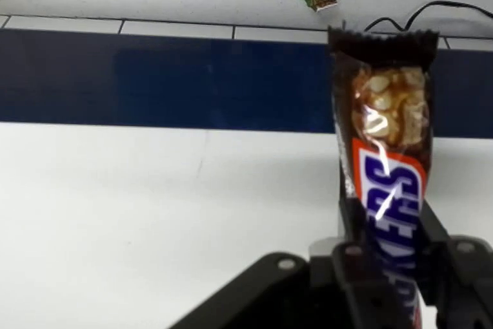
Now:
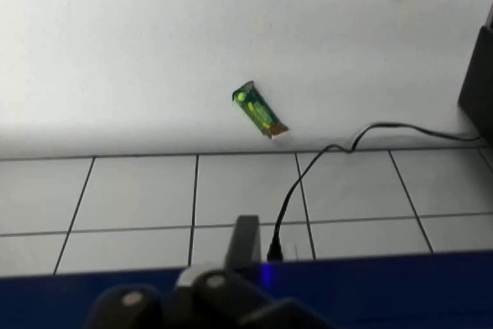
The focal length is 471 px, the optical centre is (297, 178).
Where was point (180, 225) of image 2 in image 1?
hidden
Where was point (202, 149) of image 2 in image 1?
[240, 20]
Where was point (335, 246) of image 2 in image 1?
hidden
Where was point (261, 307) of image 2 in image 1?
on the gripper
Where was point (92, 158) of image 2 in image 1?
[121, 20]
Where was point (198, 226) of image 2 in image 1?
hidden
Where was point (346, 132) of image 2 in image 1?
[400, 10]
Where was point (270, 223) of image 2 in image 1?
hidden
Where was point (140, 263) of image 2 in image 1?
hidden
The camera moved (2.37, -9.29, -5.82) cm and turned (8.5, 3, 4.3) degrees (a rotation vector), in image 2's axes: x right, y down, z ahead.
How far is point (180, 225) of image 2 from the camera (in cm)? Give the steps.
Match in image 1: hidden, so can't triangulate
Estimated depth ≈ 81.7 cm
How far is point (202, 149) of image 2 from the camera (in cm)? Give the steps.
Match in image 1: (240, 20)
Lens distortion: small
Corrected for the turn = (240, 20) rotated by (-8.5, -3, -4.3) degrees = (209, 99)
Shift in y = 99 - 149 = -50 px
Pixels from centre = 99 - 178 = -79 px
Depth = (focal length · move down - pixels from centre · move ahead) / shift = (471 · (-9.29) - (-79) · (-5.82)) / (-50) = (-4375.59 - 459.78) / (-50) = -4835.37 / (-50) = 96.7 cm
